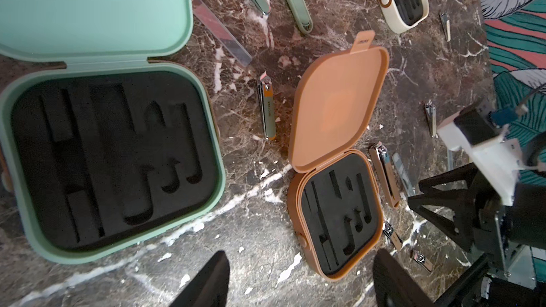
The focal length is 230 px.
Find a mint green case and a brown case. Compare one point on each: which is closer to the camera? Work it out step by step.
Mint green case: at (85, 2), depth ≈ 12.9 cm
Brown case: at (342, 81), depth ≈ 18.4 cm
Compare the depths: 12.9 < 18.4
Closer: mint green case
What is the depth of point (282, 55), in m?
0.241
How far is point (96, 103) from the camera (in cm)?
14.6
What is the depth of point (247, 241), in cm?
20.1
